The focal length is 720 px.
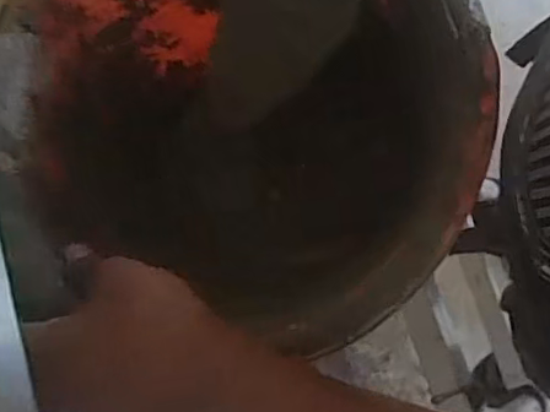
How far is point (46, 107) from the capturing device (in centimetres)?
45.7

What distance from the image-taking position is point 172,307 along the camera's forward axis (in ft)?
1.22

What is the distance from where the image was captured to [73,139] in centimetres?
54.1

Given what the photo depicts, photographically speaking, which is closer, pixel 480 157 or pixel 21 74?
pixel 480 157

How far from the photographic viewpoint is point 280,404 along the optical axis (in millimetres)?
341

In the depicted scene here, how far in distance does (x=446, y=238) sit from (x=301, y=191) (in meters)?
0.20

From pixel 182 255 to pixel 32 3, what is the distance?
20.7 cm

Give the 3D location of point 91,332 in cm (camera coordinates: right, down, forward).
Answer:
(-8.4, 6.0, 36.4)

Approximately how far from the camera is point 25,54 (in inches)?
17.28

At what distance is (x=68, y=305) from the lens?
15.41 inches

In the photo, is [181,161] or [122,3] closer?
[122,3]

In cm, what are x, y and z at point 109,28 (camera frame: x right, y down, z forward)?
(-10.3, -11.5, 49.2)

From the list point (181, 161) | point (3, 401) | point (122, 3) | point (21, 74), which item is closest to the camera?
point (3, 401)

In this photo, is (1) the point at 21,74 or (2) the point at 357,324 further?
(1) the point at 21,74

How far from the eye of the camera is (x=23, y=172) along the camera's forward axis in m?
0.44

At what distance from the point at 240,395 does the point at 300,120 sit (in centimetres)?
26.3

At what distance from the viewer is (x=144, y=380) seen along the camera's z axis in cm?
35.1

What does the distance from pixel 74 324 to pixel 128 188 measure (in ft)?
0.67

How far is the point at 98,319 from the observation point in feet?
1.20

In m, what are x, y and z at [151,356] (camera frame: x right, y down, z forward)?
(-0.055, 0.071, 0.357)

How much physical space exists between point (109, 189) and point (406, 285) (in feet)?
0.88

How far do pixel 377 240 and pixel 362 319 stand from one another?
0.579ft

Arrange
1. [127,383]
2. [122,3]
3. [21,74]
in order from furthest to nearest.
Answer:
[122,3]
[21,74]
[127,383]
